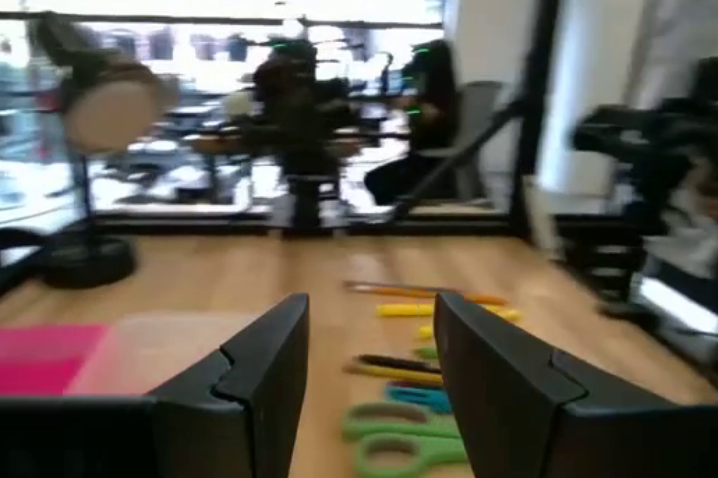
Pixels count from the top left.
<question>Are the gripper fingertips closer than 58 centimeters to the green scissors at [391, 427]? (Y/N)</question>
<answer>Y</answer>
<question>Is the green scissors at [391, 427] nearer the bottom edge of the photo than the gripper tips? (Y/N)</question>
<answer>Y</answer>
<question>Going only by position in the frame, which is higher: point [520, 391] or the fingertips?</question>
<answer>the fingertips</answer>
